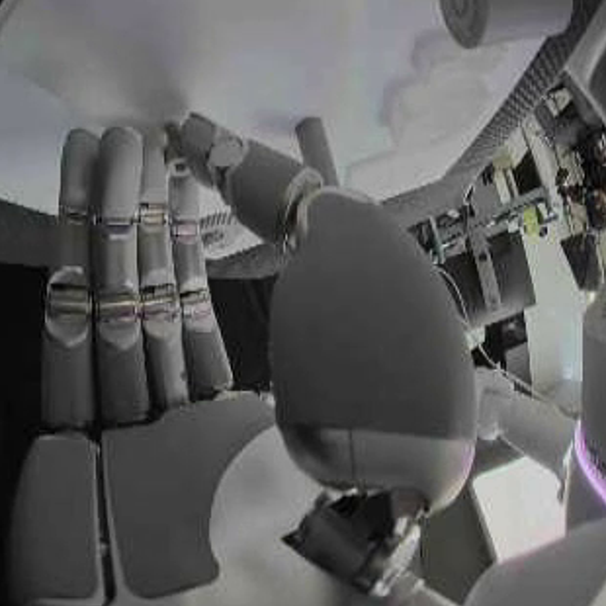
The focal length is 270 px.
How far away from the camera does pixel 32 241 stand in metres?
0.163

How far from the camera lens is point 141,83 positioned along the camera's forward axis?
73 mm

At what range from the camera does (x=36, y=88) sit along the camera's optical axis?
4.8cm

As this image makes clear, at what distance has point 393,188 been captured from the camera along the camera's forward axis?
34.1 centimetres

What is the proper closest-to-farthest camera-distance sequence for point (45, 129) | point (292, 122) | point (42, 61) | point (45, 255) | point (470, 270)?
point (42, 61) → point (45, 129) → point (292, 122) → point (45, 255) → point (470, 270)

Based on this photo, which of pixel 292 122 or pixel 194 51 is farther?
pixel 292 122

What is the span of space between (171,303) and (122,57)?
75 mm

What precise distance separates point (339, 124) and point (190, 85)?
0.338ft

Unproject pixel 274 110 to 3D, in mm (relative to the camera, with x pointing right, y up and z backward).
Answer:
(-12, 79, -121)

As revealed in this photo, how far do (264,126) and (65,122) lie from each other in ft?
0.340

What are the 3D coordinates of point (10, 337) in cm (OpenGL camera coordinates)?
(-29.9, -4.9, -16.3)

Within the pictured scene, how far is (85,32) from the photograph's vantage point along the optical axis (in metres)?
0.043

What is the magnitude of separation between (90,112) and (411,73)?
17.3 cm

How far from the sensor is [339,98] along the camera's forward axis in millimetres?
132

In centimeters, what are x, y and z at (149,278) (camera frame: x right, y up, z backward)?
(-5.3, 0.6, -8.0)

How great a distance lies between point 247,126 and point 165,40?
0.215ft

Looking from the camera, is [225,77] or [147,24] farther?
[225,77]

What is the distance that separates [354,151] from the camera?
20.4cm

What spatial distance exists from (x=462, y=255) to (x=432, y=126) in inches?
57.16

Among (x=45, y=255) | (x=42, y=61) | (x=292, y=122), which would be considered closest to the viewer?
(x=42, y=61)

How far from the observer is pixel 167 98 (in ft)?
0.281

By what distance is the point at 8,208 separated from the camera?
111 millimetres

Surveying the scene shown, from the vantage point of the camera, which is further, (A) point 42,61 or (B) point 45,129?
(B) point 45,129
